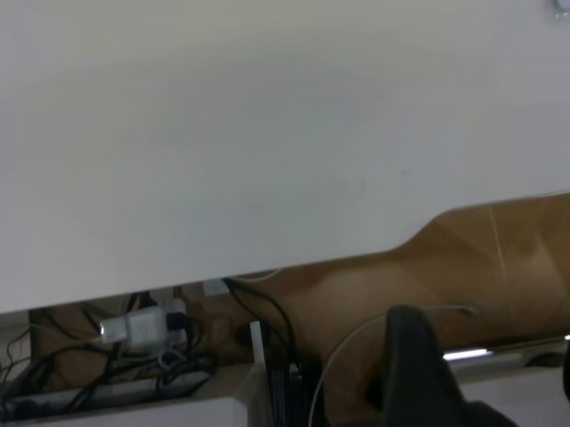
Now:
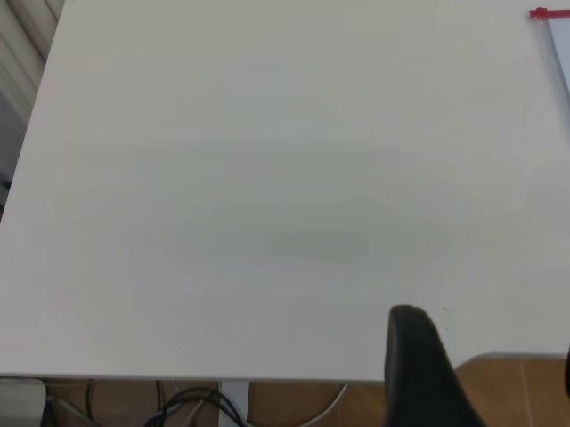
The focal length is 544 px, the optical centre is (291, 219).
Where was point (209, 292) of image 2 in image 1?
[152, 198]
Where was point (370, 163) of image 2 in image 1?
[302, 16]
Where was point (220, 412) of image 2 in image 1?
hidden
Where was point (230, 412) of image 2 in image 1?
hidden
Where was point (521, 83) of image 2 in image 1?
out of view
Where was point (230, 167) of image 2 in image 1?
[142, 47]
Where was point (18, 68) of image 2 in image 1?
out of view
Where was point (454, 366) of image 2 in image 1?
[416, 230]
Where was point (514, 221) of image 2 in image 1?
[467, 61]
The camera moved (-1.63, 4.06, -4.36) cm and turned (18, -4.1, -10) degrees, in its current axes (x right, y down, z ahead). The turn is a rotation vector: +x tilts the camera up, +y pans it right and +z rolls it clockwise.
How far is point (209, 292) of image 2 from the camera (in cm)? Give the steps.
Match in image 1: (152, 198)
Lens distortion: small
Corrected for the turn = (152, 198) rotated by (-18, 4.1, 10) degrees = (180, 350)
Parallax in y = 350 − 292 = 58 px
Pixels from centre = 350 − 219 = 131 px
Depth = (focal length × move down − pixels from centre × move ahead) / parallax = (544 × 4.06 − 131 × (-4.36)) / 58 = (2208.64 − (-571.16)) / 58 = 2779.8 / 58 = 47.9 cm
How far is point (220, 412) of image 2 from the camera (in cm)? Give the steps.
Match in image 1: hidden, so can't triangulate
Depth ≈ 129.9 cm
